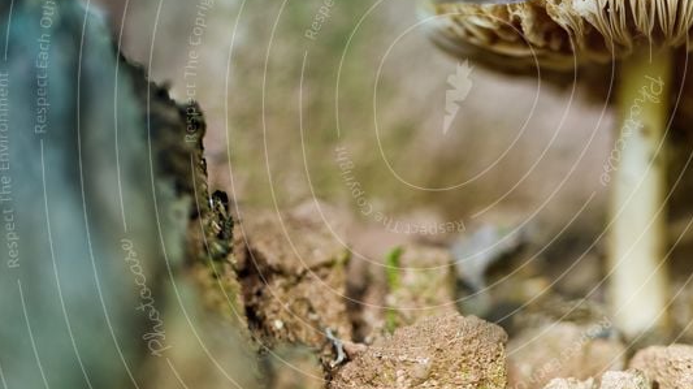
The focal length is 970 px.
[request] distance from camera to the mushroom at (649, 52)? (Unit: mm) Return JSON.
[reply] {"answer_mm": 120}
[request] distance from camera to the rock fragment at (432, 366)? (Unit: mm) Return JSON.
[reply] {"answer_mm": 108}
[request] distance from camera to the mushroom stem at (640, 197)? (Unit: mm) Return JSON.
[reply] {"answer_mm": 122}
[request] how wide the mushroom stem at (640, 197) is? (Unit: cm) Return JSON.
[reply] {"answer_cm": 0.7}
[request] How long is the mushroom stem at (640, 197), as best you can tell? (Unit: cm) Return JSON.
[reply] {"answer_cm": 3.5}
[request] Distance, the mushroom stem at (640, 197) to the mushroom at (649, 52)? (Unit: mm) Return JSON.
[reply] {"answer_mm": 18}
